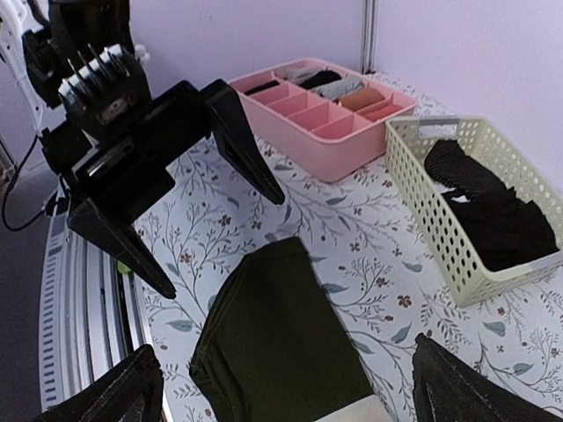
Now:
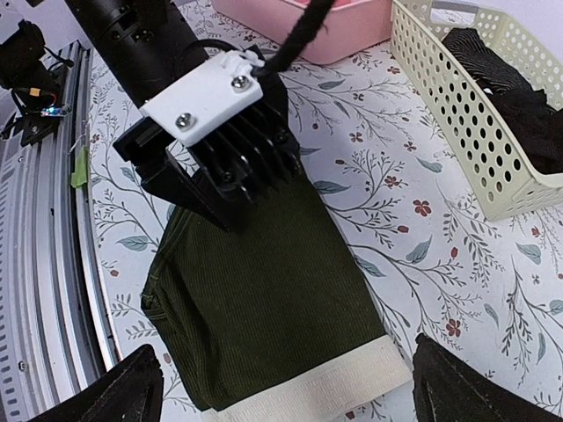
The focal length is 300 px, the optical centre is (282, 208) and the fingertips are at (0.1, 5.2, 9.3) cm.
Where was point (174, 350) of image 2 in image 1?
[216, 406]
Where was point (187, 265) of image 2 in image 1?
[226, 344]
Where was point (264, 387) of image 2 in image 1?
out of view
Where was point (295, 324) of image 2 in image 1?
[306, 387]
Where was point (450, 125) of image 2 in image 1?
[429, 233]
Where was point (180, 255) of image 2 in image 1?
[221, 336]
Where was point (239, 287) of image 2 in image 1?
[266, 361]
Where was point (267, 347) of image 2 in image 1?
[286, 403]
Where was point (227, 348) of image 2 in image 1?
[256, 404]
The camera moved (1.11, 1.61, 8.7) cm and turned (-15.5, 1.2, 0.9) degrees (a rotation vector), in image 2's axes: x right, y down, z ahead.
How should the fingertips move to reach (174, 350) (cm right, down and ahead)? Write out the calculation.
Same point in image 1: (216, 406)
Lens distortion: large, but it mostly cancels out here
Without the rotation = (216, 406) rotated by (15.5, -1.2, -0.9) degrees = (220, 306)
Shift in x = 220 - 174 = 46 px
Pixels from centre = 220 - 282 = -62 px
Depth = (focal length · move right - pixels from centre · move ahead) / shift = (300 · 1.11 - (-62) · 8.7) / 46 = (333 - (-539.4)) / 46 = 872.4 / 46 = 19.0 cm
Right of the camera ≈ -7.8 cm
Down from the camera ≈ 10.2 cm
From the fingertips = (right, down, depth) - fingertips = (-7.8, 10.2, 19.0) - (0.1, 5.2, 9.3) = (-7.9, 5.0, 9.7) cm
Would closing now pinch that exact spot? no
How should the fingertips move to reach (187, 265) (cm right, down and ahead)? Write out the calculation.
Same point in image 1: (226, 344)
Lens distortion: large, but it mostly cancels out here
Without the rotation = (226, 344) rotated by (15.5, -1.2, -0.9) degrees = (225, 256)
Shift in x = 225 - 187 = 38 px
Pixels from centre = 225 - 282 = -57 px
Depth = (focal length · move right - pixels from centre · move ahead) / shift = (300 · 1.11 - (-57) · 8.7) / 38 = (333 - (-495.9)) / 38 = 828.9 / 38 = 21.8 cm
Right of the camera ≈ -7.2 cm
Down from the camera ≈ 4.3 cm
From the fingertips = (right, down, depth) - fingertips = (-7.2, 4.3, 21.8) - (0.1, 5.2, 9.3) = (-7.3, -0.9, 12.5) cm
Would closing now pinch that exact spot? no
